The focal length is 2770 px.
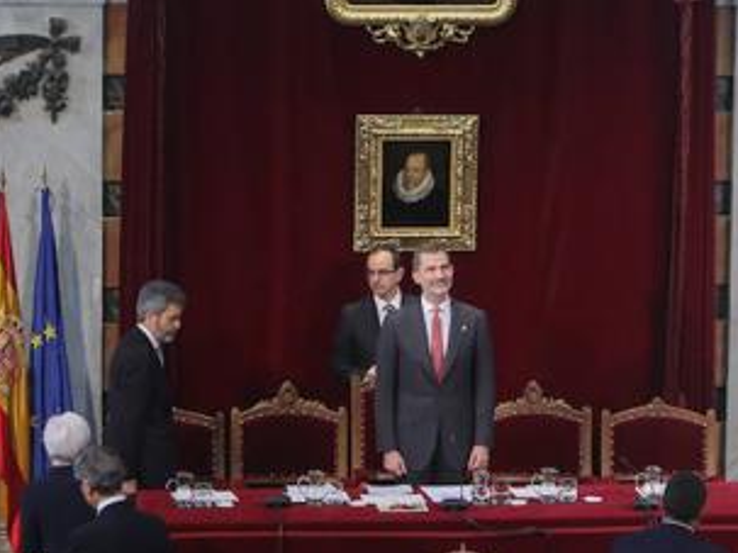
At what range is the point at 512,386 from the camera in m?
14.0

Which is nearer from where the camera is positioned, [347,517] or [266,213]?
[347,517]

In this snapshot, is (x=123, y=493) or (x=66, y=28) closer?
(x=123, y=493)

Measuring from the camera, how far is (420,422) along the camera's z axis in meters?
12.5

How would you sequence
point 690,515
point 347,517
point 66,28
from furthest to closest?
1. point 66,28
2. point 347,517
3. point 690,515

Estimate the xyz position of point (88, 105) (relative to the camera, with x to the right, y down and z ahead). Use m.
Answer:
(-1.38, -0.84, 13.67)

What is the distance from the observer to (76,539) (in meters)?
9.76

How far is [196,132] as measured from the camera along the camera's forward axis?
45.0ft

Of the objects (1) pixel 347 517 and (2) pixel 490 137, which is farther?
(2) pixel 490 137

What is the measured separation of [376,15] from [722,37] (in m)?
1.77

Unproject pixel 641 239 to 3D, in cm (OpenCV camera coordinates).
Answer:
(137, -18, 1396)

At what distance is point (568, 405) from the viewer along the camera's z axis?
45.3 feet

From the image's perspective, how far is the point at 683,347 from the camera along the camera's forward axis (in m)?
13.8

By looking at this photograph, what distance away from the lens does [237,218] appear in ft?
45.2

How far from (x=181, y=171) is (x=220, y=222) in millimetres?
319

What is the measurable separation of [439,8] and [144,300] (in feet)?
8.76

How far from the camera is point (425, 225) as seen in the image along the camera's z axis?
13856mm

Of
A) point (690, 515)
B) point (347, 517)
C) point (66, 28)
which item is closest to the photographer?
point (690, 515)

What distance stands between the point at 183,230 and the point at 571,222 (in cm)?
194

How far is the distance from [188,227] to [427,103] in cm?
134

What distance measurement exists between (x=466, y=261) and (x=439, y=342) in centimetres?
148

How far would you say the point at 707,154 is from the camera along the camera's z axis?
13799mm

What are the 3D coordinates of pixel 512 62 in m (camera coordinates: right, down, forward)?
(0.72, -1.07, 13.85)
